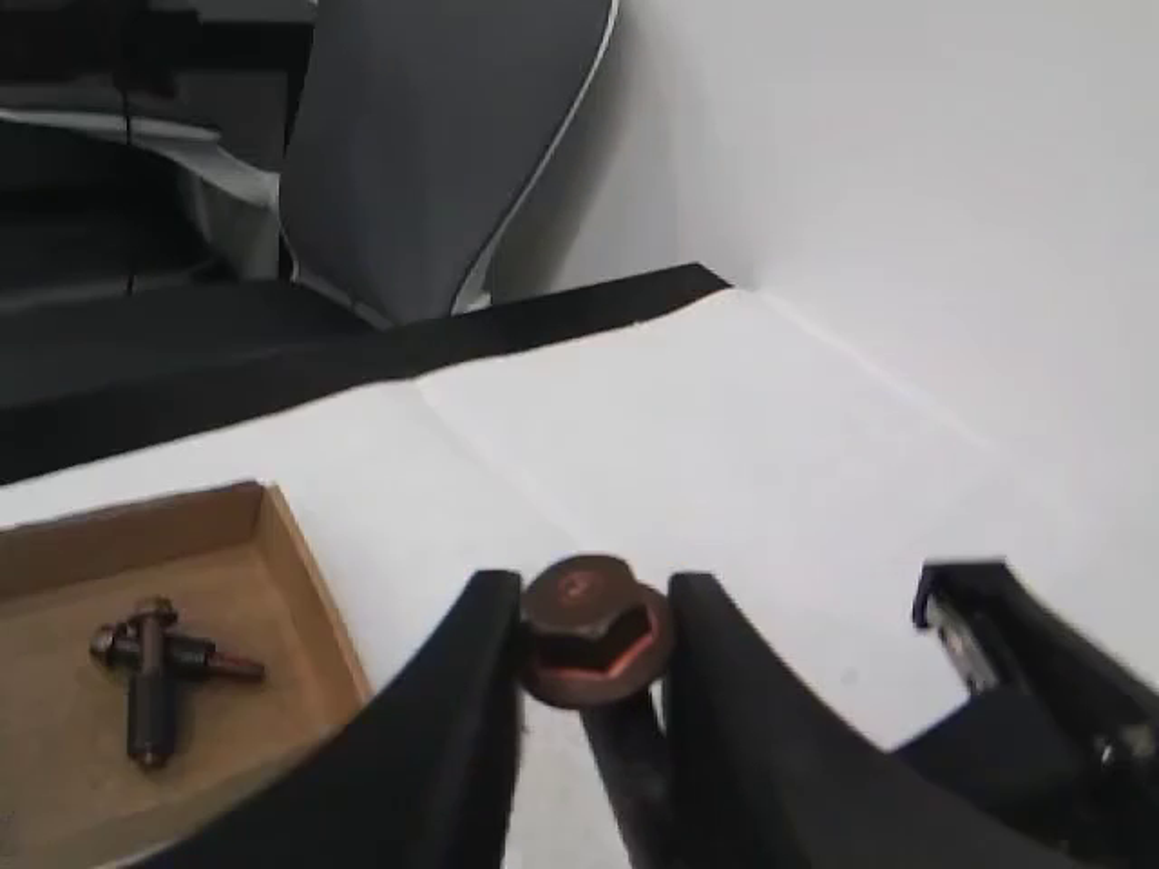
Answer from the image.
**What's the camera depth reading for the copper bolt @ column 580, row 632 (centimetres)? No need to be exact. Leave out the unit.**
10

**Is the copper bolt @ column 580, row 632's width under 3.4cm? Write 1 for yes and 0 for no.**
1

